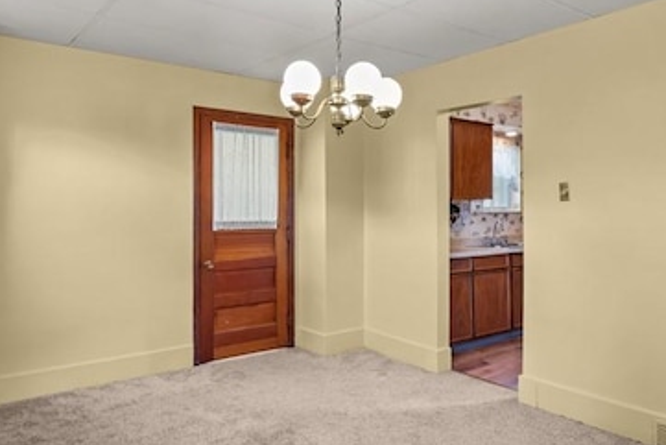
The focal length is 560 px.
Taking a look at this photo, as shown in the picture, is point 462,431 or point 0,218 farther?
point 0,218

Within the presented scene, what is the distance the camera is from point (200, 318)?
4.77 m

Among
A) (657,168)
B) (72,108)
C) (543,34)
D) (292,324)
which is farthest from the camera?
(292,324)

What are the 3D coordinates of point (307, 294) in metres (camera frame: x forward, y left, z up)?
(5.19, 0.22, -0.66)

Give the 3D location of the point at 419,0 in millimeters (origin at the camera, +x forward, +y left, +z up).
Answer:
(3086, -491, 1231)

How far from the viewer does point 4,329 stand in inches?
156

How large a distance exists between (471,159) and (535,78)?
159 cm

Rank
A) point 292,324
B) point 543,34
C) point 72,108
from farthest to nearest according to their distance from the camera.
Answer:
1. point 292,324
2. point 72,108
3. point 543,34

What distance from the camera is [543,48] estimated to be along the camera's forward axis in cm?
357

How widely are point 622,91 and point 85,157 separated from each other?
3.67 meters

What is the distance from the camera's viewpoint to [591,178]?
10.9 feet

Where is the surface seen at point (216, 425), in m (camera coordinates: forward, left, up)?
(3.46, 0.69, -1.23)

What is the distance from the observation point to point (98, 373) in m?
4.31

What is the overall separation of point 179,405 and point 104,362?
2.88 ft

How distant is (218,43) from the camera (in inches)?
157

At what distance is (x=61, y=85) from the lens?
13.6 ft

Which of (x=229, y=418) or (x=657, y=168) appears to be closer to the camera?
(x=657, y=168)

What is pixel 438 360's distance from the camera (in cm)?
443

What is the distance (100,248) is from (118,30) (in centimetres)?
158

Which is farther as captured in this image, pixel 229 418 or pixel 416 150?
pixel 416 150

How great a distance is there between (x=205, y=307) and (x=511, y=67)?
3084mm

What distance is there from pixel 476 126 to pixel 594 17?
2020mm

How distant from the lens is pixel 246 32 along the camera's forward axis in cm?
372
